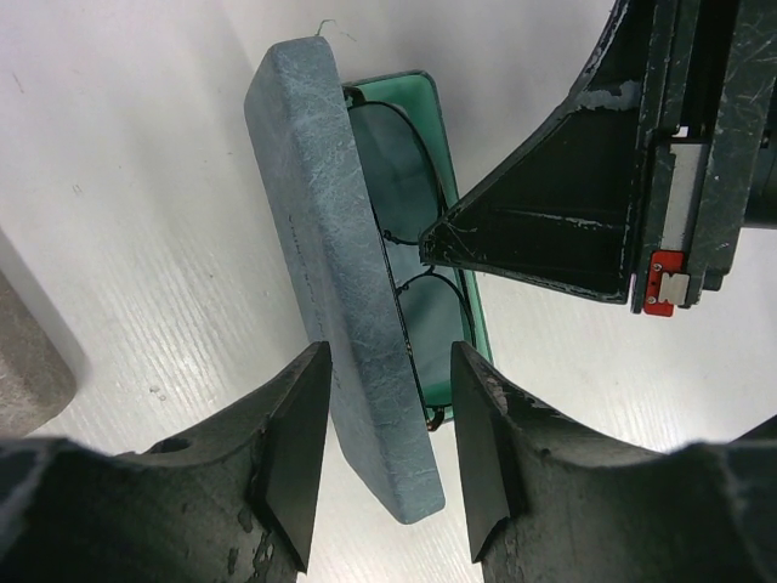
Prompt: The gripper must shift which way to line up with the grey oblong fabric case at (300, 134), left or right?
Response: Left.

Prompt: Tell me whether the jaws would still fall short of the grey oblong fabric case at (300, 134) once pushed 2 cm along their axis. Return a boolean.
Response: True

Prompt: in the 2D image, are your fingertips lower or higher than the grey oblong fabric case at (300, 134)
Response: Lower.

